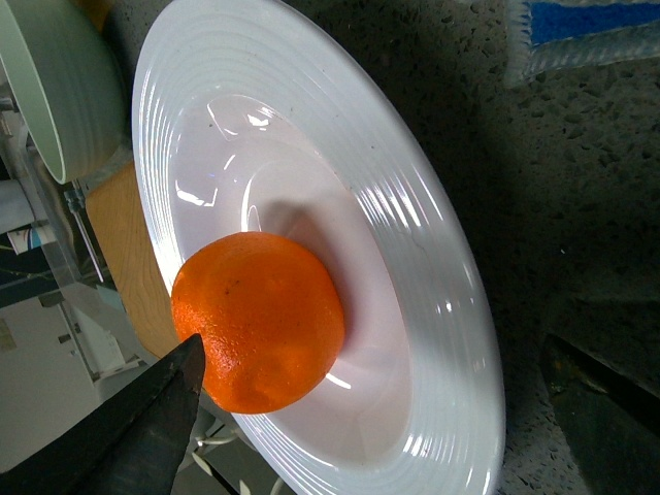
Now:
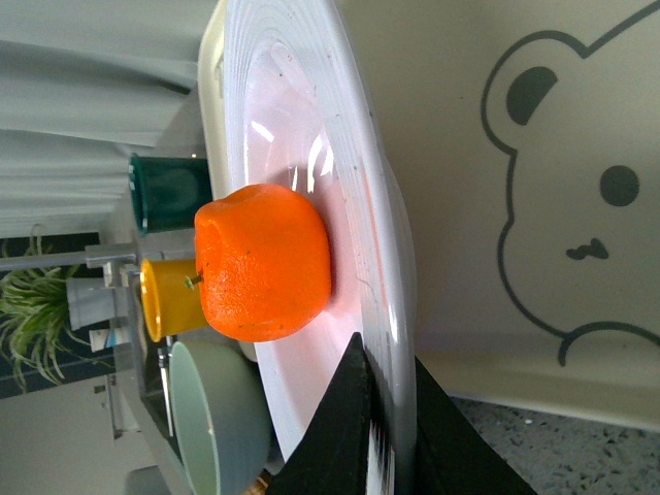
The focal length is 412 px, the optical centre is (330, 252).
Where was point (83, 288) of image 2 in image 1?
out of view
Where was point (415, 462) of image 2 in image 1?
on the gripper
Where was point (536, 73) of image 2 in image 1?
out of view
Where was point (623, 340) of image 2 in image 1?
out of view
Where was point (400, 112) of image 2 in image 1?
out of view
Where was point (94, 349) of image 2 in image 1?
[18, 251]
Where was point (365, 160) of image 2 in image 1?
moved
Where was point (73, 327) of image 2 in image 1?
out of view
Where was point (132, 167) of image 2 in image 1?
out of view
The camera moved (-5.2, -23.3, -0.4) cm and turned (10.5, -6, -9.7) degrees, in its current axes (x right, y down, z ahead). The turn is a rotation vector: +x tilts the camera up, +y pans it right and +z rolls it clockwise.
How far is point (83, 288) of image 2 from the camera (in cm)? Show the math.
In image 1: out of view, so can't triangulate
Depth ≈ 136.2 cm
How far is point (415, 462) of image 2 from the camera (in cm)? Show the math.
In image 1: it moves with the camera, so can't triangulate
Depth ≈ 6.7 cm
